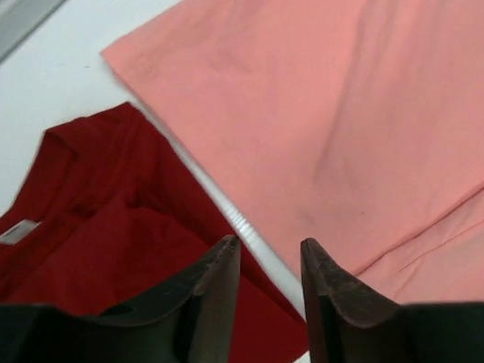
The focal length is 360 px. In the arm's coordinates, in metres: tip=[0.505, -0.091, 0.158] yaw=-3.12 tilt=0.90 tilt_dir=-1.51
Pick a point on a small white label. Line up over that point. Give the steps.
Small white label: pixel (23, 227)
Spot straight below the gripper: (283, 225)
Offset right in the image ≈ -0.206 m
Offset up in the image ≈ -0.001 m
Image right, in the arm's axes = (cos(yaw), sin(yaw)) = (cos(-3.12), sin(-3.12)) = (-1.000, -0.022)
Image up, in the arm's axes = (-sin(yaw), cos(yaw)) = (0.022, -1.000)
Move = offset right · image right + offset up · image up = -0.206 · (-1.000, -0.022) + (-0.001) · (0.022, -1.000) = (0.206, 0.006) m
Target = tip + move = (0.505, -0.091) + (0.206, 0.006) = (0.711, -0.085) m
Length of the move = √(0.206² + 0.006²) = 0.206 m
Lined up before moving (within 0.02 m)? 0.206 ≥ 0.02, so no
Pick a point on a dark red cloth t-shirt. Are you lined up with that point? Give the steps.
Dark red cloth t-shirt: pixel (126, 216)
Spot straight below the gripper: (283, 225)
Offset right in the image ≈ -0.105 m
Offset up in the image ≈ 0.008 m
Image right, in the arm's axes = (cos(yaw), sin(yaw)) = (cos(-3.12), sin(-3.12)) = (-1.000, -0.022)
Image up, in the arm's axes = (-sin(yaw), cos(yaw)) = (0.022, -1.000)
Move = offset right · image right + offset up · image up = -0.105 · (-1.000, -0.022) + 0.008 · (0.022, -1.000) = (0.105, -0.006) m
Target = tip + move = (0.505, -0.091) + (0.105, -0.006) = (0.610, -0.097) m
Length of the move = √(0.105² + (-0.006)²) = 0.105 m
Lined up (within 0.02 m)? 0.105 ≥ 0.02, so no
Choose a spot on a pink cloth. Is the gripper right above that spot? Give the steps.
Pink cloth: pixel (383, 120)
Spot straight below the gripper: (283, 225)
Offset right in the image ≈ 0.079 m
Offset up in the image ≈ 0.082 m
Image right, in the arm's axes = (cos(yaw), sin(yaw)) = (cos(-3.12), sin(-3.12)) = (-1.000, -0.022)
Image up, in the arm's axes = (-sin(yaw), cos(yaw)) = (0.022, -1.000)
Move = offset right · image right + offset up · image up = 0.079 · (-1.000, -0.022) + 0.082 · (0.022, -1.000) = (-0.077, -0.084) m
Target = tip + move = (0.505, -0.091) + (-0.077, -0.084) = (0.428, -0.175) m
Length of the move = √((-0.077)² + (-0.084)²) = 0.114 m
Lined up (within 0.02 m)? 0.114 ≥ 0.02, so no
